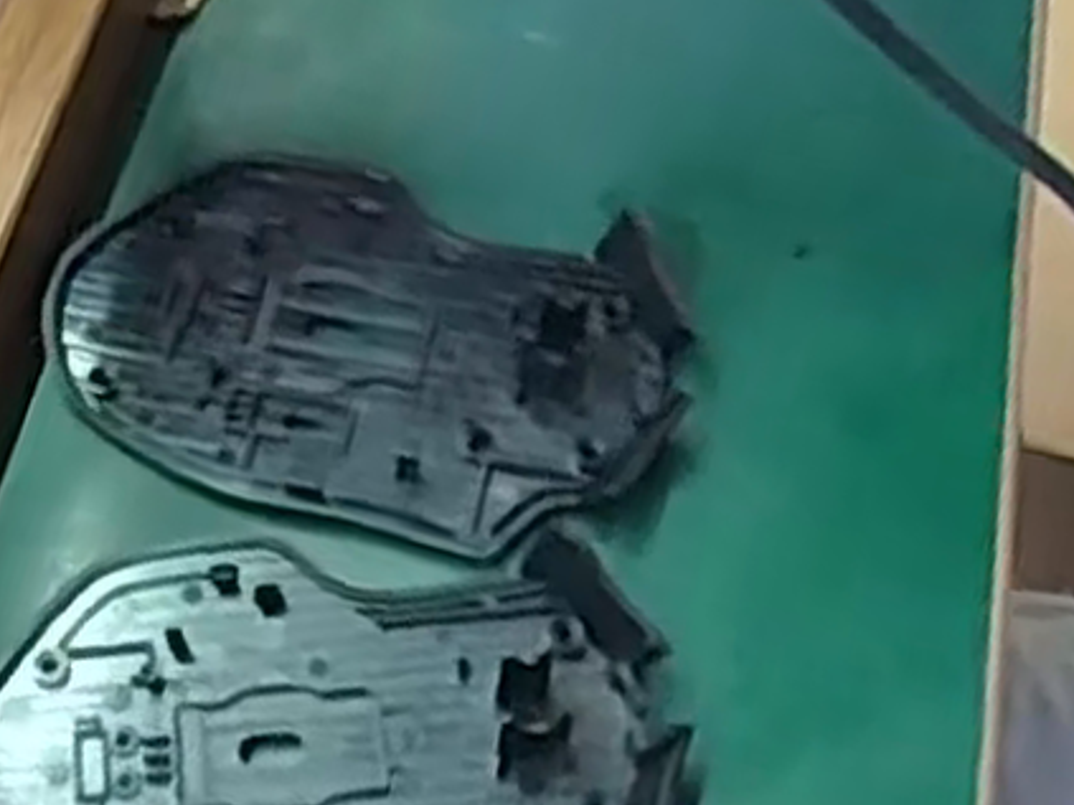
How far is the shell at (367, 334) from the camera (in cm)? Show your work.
Edge pixels: (46, 298), (684, 412)
Physical span ≈ 12.1 cm
Span in the image = √((684 − 46)² + (412 − 298)²) = 648 px
Focal length ≈ 1820 px
Depth = focal length × physical span ÷ span in the image = 1820 × 12.1 ÷ 648 = 34.0 cm
